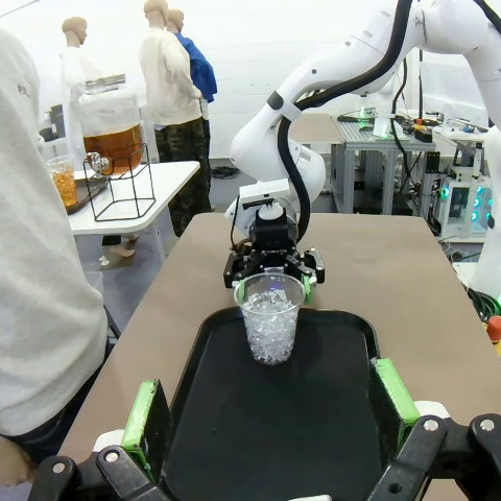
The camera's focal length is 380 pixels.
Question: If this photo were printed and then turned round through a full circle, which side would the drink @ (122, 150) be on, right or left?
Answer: left

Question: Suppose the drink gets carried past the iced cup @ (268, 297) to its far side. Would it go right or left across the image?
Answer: right

